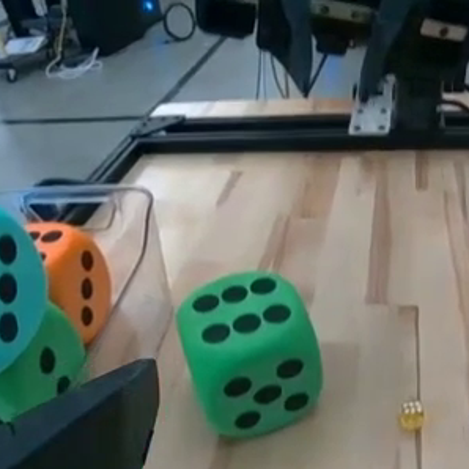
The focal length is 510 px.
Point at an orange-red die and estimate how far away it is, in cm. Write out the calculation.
Location: (71, 257)
Edges: (59, 224), (95, 335)
Size in the image = √((95 - 59)² + (335 - 224)²) = 117 px
Real size ≈ 9.2 cm
Depth = focal length × real size / size in the image = 510 × 9.2 / 117 = 40.1 cm
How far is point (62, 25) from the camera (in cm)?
410.9
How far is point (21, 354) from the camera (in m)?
0.302
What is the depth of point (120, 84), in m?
3.718
